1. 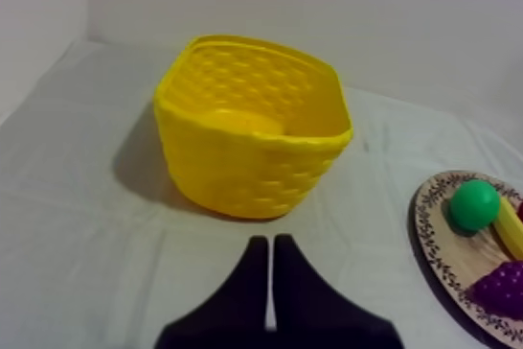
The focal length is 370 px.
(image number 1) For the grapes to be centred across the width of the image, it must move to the left.
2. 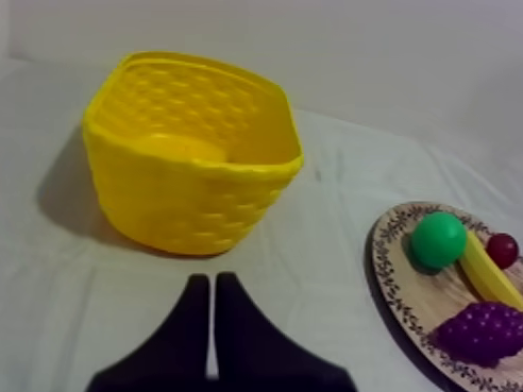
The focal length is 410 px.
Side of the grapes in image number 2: right.
